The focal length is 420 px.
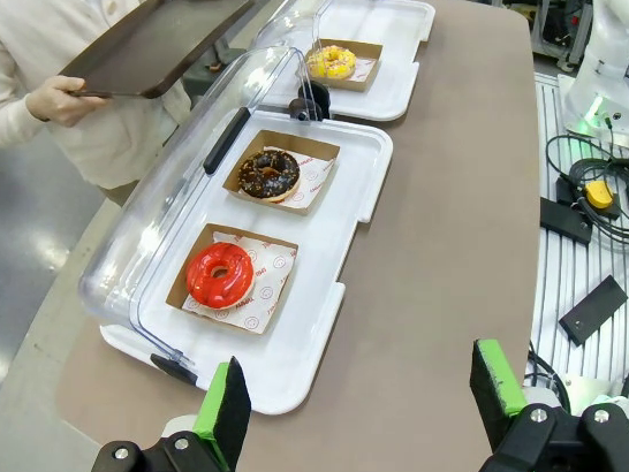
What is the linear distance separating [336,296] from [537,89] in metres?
0.833

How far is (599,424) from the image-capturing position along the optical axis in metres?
0.080

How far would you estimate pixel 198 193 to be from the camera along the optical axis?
419 mm

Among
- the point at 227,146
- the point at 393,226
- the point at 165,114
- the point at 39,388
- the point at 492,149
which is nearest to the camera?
the point at 227,146

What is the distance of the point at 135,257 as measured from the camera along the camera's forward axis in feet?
1.286

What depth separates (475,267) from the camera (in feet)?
1.764

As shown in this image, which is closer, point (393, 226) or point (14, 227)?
point (393, 226)

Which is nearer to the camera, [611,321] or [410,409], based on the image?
[410,409]

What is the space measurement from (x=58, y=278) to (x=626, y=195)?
2.056 meters

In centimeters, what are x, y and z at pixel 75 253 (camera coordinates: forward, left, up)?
(168.8, 108.7, -8.0)

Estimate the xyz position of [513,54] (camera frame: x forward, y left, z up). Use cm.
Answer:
(78.8, -43.6, 40.0)

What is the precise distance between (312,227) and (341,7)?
654mm

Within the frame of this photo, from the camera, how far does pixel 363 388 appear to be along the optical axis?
1.535 feet

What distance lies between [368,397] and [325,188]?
1.006 ft

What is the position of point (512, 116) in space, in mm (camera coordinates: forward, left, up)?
(684, -360, 218)

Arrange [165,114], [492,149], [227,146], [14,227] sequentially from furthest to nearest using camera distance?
[14,227] → [165,114] → [492,149] → [227,146]

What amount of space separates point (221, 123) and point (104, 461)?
0.411 meters

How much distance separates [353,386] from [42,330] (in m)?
1.608

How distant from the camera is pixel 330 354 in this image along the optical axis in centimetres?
49.5

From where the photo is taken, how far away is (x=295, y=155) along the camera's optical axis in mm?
654

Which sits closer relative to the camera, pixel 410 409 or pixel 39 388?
pixel 410 409

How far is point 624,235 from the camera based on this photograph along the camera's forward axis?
0.656 metres

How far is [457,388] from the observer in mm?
455
